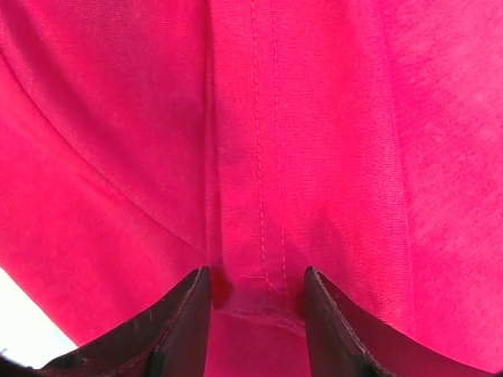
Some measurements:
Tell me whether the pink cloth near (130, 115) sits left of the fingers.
Yes.
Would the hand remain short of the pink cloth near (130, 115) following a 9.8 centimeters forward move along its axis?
No.
